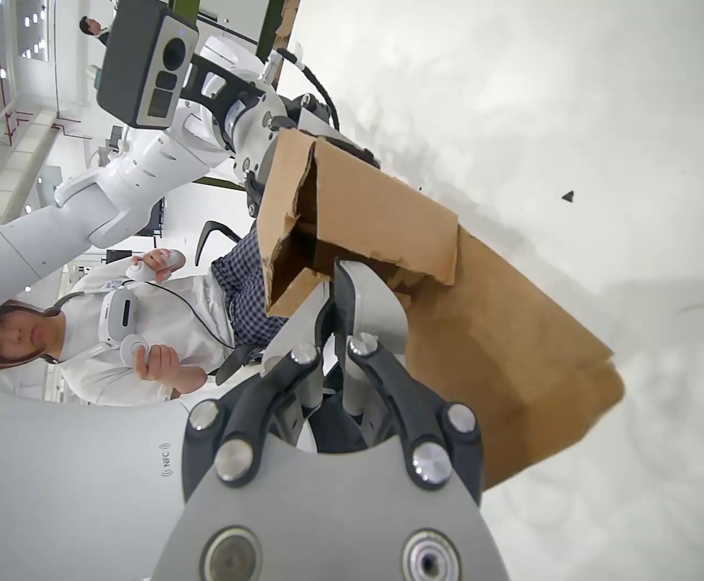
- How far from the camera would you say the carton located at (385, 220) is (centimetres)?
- Approximately 10.8 centimetres
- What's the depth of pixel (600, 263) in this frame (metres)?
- Approximately 0.163 metres
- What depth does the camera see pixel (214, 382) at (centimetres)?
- Approximately 80.3 centimetres
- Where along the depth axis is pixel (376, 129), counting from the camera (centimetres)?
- Approximately 31.7 centimetres
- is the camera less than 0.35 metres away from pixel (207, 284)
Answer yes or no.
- No
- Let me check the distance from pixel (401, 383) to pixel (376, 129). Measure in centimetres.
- Approximately 32.4 centimetres
